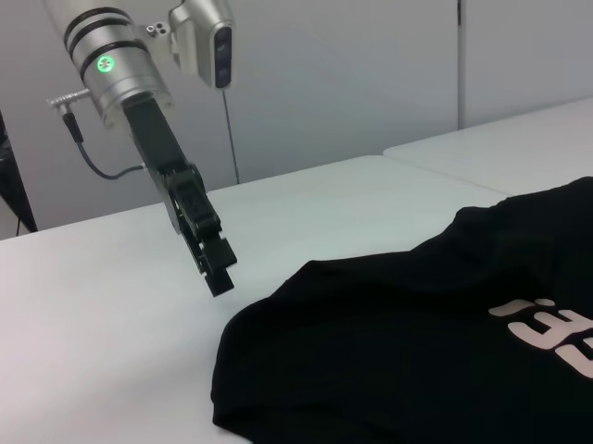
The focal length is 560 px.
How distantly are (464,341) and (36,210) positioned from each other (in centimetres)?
73.6

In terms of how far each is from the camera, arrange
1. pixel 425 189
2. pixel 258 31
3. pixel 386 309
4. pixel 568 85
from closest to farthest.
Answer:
pixel 386 309 < pixel 425 189 < pixel 258 31 < pixel 568 85

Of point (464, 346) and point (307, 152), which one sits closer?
point (464, 346)

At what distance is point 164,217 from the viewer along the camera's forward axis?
717 millimetres

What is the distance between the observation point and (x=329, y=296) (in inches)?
17.54

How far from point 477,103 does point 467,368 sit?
73.3 cm

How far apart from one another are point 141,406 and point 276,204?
0.378 metres

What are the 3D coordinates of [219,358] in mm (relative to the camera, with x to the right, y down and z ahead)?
(-59, 96, 399)

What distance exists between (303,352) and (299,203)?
1.094 feet

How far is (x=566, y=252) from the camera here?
0.485 m

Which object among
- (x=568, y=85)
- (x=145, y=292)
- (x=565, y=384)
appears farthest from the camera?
(x=568, y=85)

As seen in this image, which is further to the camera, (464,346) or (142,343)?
(142,343)

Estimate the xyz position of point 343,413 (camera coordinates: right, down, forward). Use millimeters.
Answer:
(24, 111, 330)

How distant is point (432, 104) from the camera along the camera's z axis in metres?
0.963

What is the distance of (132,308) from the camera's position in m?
0.496

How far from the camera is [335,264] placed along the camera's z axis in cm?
49.1

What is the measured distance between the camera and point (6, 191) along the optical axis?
149.2cm

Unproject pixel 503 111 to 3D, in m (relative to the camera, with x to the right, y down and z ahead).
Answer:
(0.361, -0.202, 1.015)

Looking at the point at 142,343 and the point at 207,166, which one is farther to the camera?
the point at 207,166

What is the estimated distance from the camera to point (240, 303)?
0.480m

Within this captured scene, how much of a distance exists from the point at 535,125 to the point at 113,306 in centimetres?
73.6

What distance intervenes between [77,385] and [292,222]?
1.016 feet

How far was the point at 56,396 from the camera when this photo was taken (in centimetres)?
39.0
